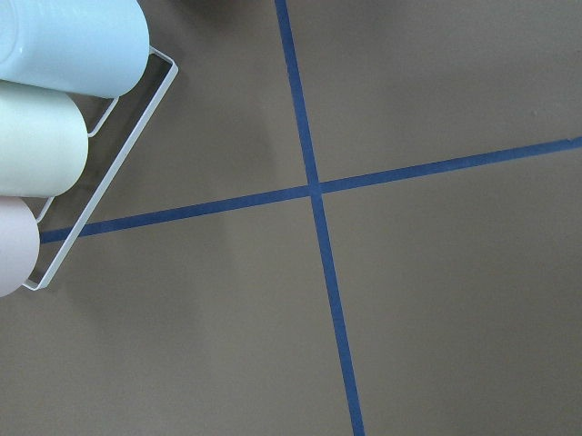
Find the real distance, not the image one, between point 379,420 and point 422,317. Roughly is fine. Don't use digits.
ninety-nine millimetres

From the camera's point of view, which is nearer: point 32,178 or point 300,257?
point 32,178

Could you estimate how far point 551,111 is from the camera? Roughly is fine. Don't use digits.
three hundred eighty-three millimetres

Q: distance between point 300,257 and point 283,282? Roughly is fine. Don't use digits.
twenty-seven millimetres

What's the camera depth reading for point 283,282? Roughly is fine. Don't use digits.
three hundred seventy-six millimetres

